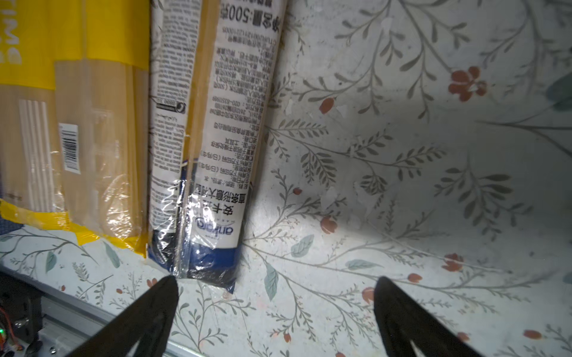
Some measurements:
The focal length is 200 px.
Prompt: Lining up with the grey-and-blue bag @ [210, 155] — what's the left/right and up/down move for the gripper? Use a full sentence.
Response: Relative to where the gripper currently aims, the grey-and-blue bag @ [210, 155] lies 4.7 cm to the left and 3.8 cm up.

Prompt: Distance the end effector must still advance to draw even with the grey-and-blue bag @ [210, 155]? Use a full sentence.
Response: To be level with the grey-and-blue bag @ [210, 155], the gripper must still advance 6.5 cm.

